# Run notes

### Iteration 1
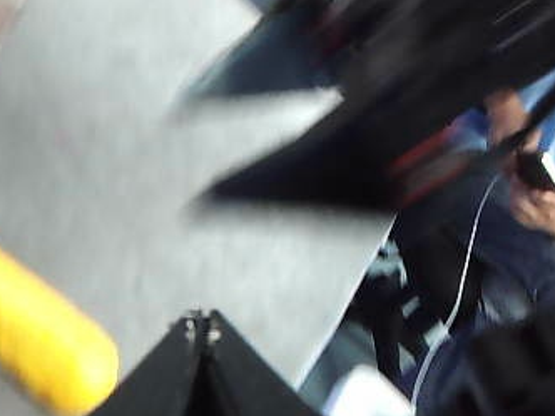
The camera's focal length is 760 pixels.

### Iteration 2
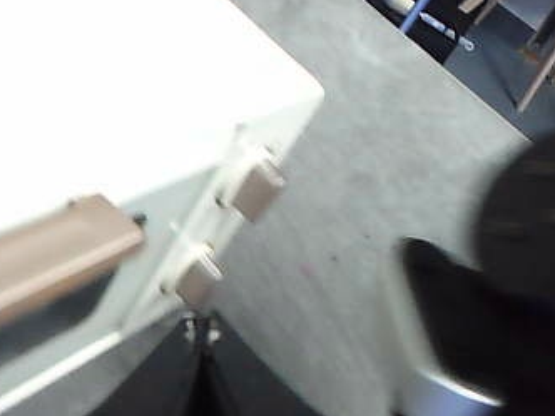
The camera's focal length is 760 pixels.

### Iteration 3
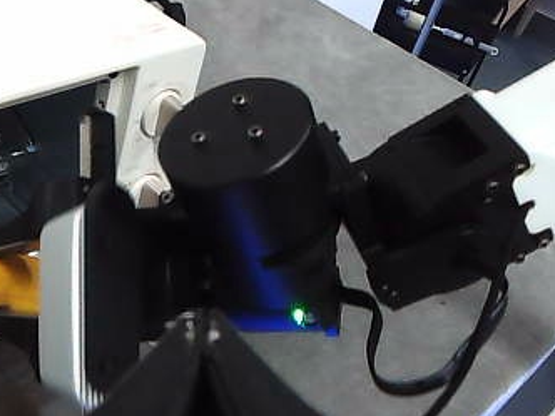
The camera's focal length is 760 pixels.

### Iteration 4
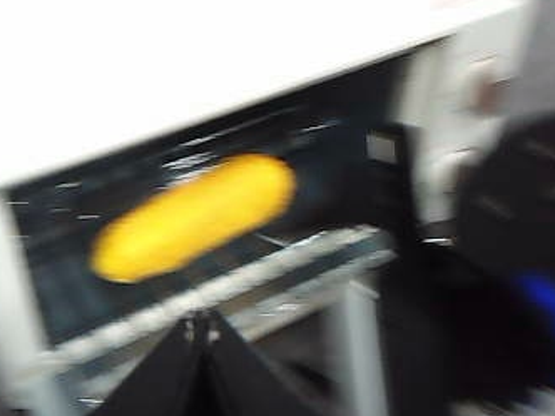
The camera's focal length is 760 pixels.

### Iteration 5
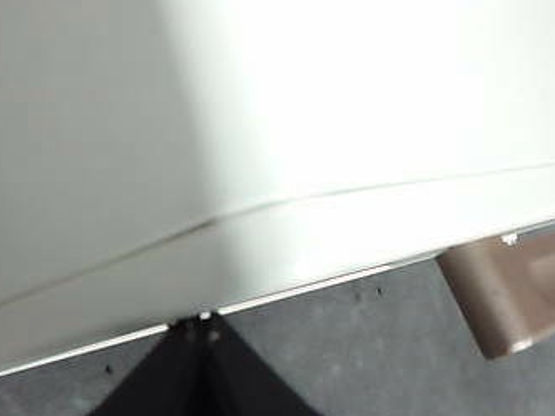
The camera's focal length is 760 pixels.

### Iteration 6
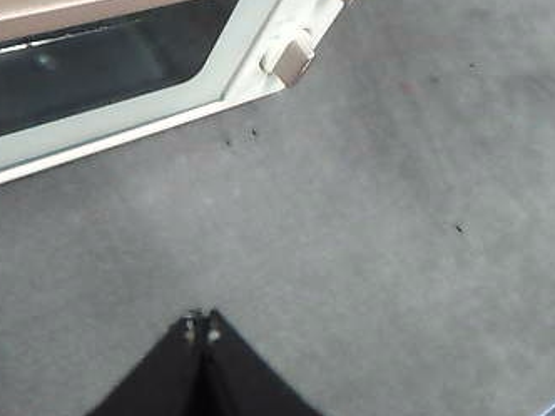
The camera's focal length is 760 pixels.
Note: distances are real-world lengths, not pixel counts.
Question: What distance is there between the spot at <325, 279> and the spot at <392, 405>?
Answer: about 86 millimeters

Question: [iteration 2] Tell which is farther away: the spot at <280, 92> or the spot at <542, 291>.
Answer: the spot at <280, 92>

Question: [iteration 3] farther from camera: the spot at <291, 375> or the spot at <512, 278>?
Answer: the spot at <512, 278>

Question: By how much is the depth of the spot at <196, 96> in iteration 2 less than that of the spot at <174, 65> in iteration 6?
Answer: 98 millimeters

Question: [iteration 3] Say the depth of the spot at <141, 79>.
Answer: about 478 millimeters

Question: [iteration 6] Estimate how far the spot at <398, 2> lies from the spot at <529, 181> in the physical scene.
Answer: about 196 millimeters

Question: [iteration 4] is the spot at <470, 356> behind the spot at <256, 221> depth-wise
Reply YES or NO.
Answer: NO

